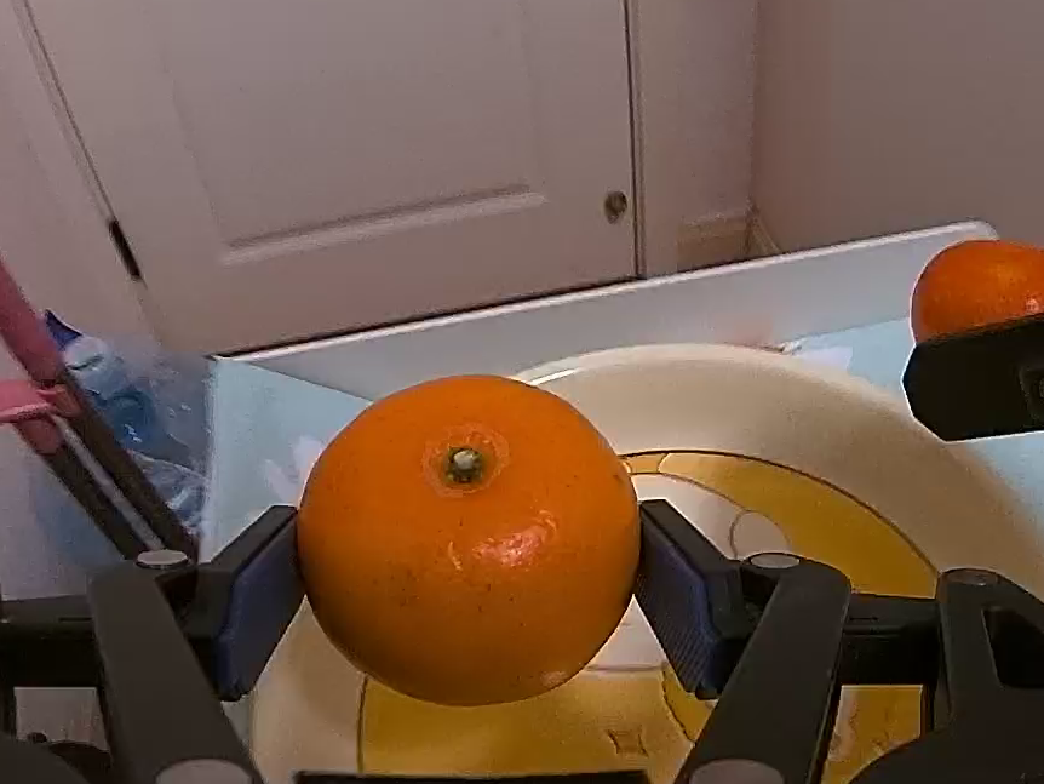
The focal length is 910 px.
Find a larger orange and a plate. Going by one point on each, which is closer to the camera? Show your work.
Larger orange: at (470, 551), depth ≈ 12.1 cm
Plate: at (882, 435), depth ≈ 23.3 cm
Depths: 12.1 < 23.3
Closer: larger orange
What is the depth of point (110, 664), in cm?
7.7
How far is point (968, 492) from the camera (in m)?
0.213
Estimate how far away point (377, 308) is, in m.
1.424
